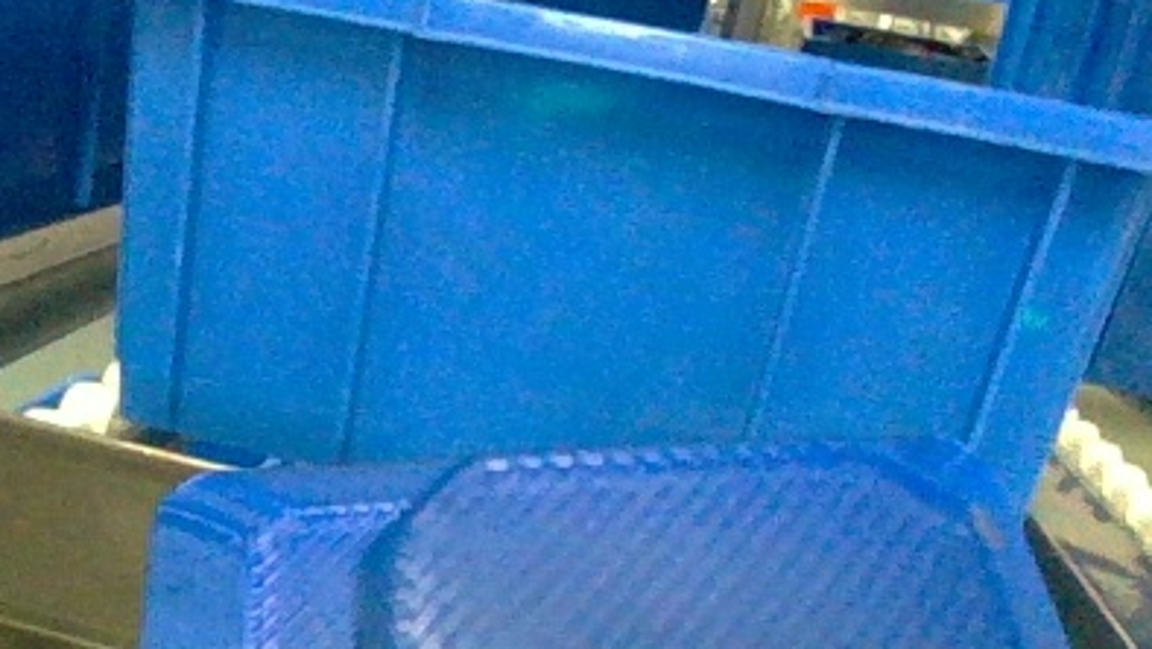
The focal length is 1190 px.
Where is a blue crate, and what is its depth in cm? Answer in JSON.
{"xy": [823, 249], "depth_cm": 36.8}
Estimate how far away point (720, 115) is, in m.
0.359
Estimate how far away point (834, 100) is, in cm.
34.0
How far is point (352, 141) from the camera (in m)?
0.388
